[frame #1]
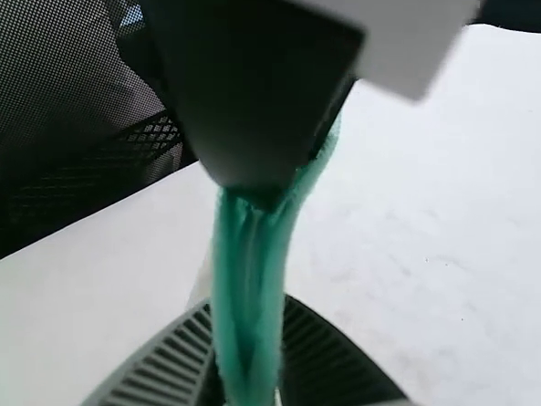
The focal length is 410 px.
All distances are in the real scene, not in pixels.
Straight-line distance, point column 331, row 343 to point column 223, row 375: 2.8 cm.
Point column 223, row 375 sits 10.1 cm from the camera.
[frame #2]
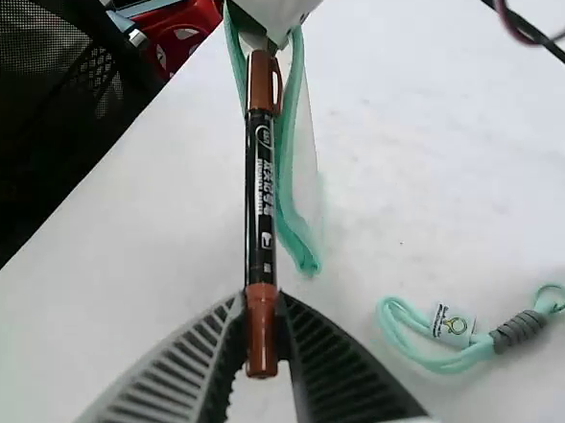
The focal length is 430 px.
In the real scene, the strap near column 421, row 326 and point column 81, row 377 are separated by 32.7 cm, point to point.
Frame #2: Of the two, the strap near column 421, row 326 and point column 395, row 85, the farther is point column 395, row 85.
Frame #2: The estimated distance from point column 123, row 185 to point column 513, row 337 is 43.7 cm.
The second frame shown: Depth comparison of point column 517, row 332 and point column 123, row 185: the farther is point column 123, row 185.
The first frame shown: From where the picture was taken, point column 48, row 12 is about 60.3 cm away.
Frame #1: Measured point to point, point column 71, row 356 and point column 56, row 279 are 11.7 cm apart.
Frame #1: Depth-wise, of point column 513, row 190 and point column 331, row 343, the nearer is point column 331, row 343.
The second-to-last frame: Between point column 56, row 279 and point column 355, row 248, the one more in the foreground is point column 355, row 248.
